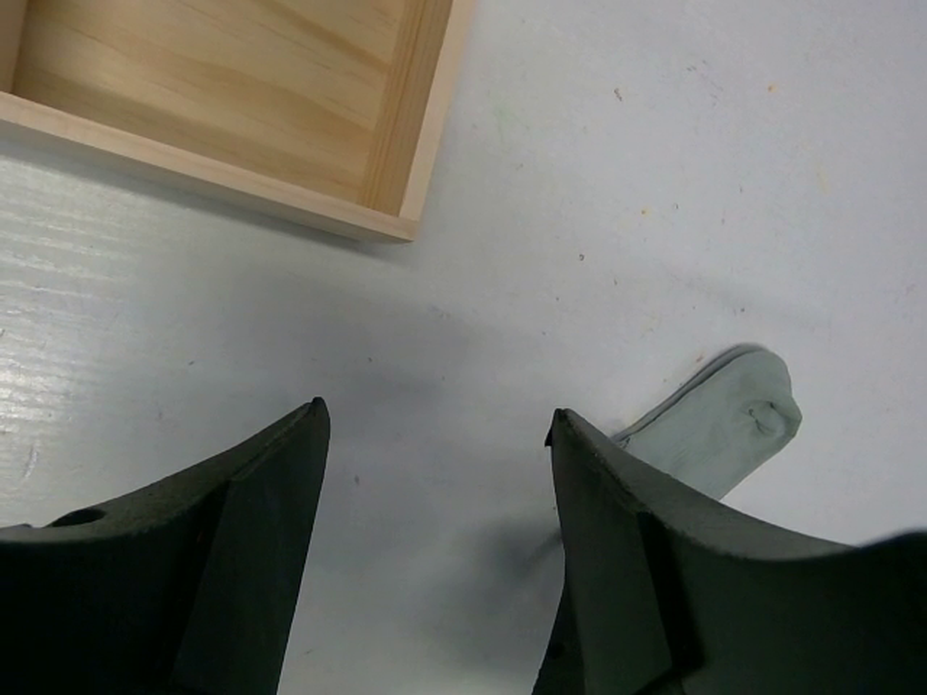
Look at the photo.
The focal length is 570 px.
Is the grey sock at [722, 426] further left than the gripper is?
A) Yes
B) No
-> B)
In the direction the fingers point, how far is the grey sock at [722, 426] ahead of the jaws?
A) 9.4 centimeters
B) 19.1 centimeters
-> A)
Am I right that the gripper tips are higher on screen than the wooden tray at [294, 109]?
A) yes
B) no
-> B)
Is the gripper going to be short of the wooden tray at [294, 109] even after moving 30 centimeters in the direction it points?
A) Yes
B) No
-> B)
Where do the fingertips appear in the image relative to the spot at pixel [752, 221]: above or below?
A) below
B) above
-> A)
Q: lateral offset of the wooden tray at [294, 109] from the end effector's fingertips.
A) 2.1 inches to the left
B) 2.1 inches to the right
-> A)
